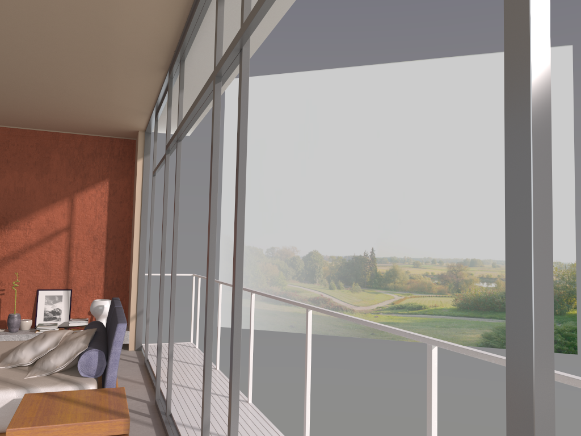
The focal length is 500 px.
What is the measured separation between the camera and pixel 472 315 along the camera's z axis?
70.4ft

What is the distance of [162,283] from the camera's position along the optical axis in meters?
4.71

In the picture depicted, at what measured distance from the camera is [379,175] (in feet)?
76.1

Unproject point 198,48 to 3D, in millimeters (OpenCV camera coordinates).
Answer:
(-787, -1454, 4319)

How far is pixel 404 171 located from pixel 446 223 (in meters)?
3.01

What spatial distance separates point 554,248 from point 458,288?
4.15m

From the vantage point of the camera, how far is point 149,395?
4935 mm

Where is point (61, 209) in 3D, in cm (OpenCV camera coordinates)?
(-339, -12, 745)

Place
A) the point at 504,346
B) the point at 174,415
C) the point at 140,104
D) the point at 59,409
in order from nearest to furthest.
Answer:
the point at 59,409 → the point at 174,415 → the point at 140,104 → the point at 504,346

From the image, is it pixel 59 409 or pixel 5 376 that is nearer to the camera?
pixel 59 409

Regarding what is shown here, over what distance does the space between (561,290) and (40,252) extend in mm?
19810

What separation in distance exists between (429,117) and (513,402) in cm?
2324

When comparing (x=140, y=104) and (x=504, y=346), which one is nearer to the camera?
(x=140, y=104)

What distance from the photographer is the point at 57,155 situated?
7472mm

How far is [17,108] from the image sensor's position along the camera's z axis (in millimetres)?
6301

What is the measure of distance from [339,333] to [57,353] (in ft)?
67.6

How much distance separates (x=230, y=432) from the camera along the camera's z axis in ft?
7.29

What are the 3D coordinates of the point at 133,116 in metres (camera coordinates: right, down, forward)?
(-2.04, -1.32, 6.54)

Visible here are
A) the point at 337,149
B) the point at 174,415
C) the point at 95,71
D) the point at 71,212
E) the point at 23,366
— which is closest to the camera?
the point at 23,366

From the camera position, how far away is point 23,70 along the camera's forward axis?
195 inches

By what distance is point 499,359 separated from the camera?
174 cm

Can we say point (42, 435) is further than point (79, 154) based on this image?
No

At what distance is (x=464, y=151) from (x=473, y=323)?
740 centimetres
